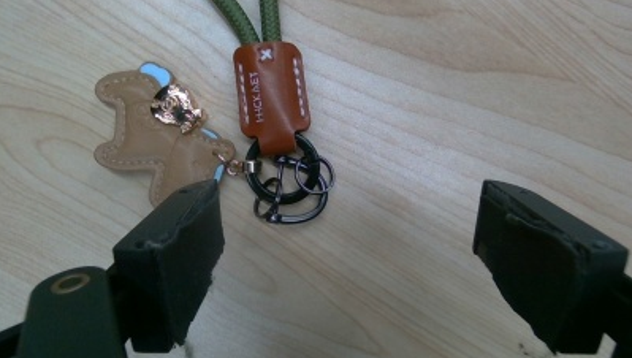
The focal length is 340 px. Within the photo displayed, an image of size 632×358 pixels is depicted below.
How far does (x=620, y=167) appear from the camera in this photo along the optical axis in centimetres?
14.0

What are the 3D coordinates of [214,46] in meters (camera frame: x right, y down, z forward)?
(-0.039, -0.051, 0.133)

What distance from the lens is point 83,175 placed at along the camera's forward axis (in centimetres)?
12.9

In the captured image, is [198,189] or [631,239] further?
[631,239]

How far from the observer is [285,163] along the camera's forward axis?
12.9 centimetres

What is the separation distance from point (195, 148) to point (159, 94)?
0.077ft

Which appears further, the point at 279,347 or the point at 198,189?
the point at 279,347

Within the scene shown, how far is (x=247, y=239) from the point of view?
0.131 m

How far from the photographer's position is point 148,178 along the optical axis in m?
0.130

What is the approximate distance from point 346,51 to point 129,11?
85 millimetres

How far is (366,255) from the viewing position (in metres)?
0.133

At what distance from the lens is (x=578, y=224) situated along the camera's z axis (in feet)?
0.229

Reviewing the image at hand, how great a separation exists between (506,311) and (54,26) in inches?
8.15

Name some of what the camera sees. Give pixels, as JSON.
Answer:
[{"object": "black rings", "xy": [289, 184]}]

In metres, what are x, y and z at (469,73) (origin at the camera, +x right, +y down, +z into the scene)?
(0.062, -0.042, 0.137)

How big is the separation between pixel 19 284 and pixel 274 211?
98 millimetres

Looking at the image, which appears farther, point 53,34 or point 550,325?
point 53,34

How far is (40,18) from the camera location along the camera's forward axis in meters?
0.130
